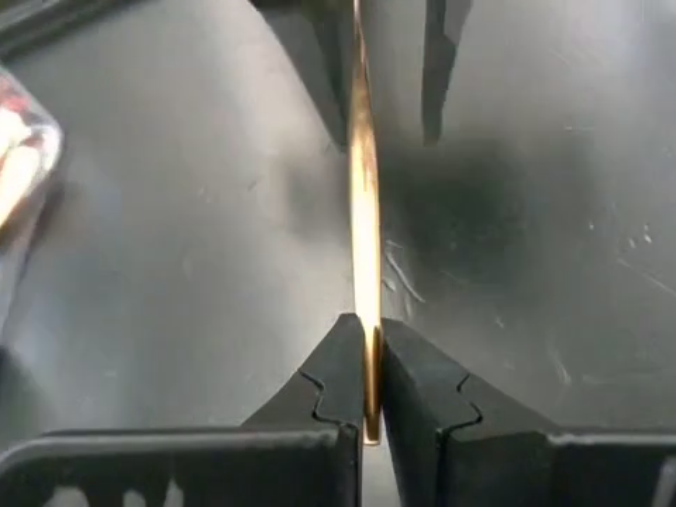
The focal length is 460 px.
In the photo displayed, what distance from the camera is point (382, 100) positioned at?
201mm

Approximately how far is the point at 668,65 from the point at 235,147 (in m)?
0.177

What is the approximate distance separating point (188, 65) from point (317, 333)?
178mm

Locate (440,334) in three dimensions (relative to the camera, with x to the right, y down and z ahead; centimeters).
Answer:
(3.3, 2.6, 14.9)

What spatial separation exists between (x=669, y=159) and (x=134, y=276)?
0.208m

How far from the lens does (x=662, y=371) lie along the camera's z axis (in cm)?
12.8

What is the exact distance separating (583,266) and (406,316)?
2.30 inches

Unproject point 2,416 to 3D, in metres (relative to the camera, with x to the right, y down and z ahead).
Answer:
(-0.139, 0.067, 0.183)

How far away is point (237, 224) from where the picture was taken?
0.193m

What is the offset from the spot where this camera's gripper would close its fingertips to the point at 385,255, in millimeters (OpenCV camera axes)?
(9, -19, 58)

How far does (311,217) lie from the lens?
0.184 m

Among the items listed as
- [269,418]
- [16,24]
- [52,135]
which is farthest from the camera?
[16,24]

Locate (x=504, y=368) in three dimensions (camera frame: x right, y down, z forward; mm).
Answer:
(51, 35, 139)

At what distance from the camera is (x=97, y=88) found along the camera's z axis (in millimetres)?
267

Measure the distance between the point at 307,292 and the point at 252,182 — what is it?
6.2 cm

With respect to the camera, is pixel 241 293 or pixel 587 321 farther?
pixel 241 293

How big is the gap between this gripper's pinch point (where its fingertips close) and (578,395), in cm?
6.8

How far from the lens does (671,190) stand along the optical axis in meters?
0.149

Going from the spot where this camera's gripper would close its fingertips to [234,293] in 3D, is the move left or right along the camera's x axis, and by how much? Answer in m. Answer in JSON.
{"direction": "left", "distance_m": 0.048}

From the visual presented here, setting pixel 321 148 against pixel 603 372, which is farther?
pixel 321 148

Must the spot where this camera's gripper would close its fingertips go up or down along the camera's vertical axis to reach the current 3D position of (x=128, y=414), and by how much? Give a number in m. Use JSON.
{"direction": "down", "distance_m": 0.040}

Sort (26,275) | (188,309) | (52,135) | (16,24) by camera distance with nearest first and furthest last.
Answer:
1. (188,309)
2. (26,275)
3. (52,135)
4. (16,24)

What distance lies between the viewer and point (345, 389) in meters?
0.069

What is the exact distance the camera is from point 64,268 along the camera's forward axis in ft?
0.690

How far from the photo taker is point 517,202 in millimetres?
163

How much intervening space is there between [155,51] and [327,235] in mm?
177
